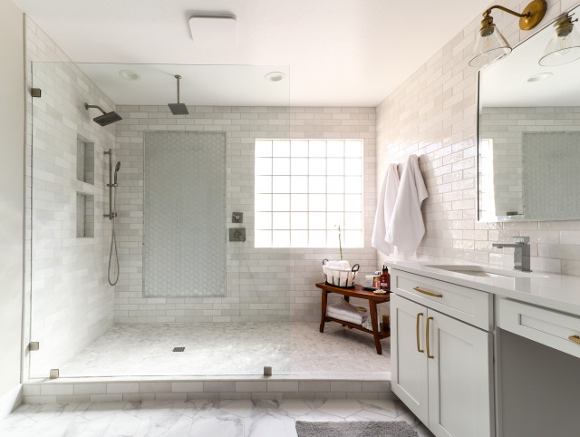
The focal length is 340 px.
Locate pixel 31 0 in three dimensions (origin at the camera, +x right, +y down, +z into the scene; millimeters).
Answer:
(-1608, -1355, 2127)

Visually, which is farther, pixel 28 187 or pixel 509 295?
pixel 28 187

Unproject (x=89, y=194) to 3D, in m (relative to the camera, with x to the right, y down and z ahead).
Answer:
(-1.52, -0.18, 2.59)

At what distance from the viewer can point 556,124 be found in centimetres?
165

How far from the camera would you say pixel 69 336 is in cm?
260

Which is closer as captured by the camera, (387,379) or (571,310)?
(571,310)

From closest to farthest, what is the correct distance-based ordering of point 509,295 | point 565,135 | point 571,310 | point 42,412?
point 571,310 → point 509,295 → point 565,135 → point 42,412

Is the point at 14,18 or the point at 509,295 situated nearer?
the point at 509,295

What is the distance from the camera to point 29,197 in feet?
7.59

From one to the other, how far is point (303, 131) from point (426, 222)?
1.87m

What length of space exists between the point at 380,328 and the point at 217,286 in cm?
165

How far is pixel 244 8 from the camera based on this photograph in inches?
87.2

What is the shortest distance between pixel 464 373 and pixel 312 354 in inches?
60.5

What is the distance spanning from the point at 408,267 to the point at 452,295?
402 mm

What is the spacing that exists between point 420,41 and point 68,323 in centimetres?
343

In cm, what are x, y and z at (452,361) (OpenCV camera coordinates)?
(78, 68, 163)

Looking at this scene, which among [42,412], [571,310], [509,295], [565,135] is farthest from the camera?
[42,412]

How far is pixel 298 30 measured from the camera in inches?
96.6

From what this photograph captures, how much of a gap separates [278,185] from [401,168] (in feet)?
4.76

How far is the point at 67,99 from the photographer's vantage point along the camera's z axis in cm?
253

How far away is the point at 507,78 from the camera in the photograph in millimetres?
1965

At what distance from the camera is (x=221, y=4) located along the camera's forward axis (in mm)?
2178

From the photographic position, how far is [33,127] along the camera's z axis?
236 cm
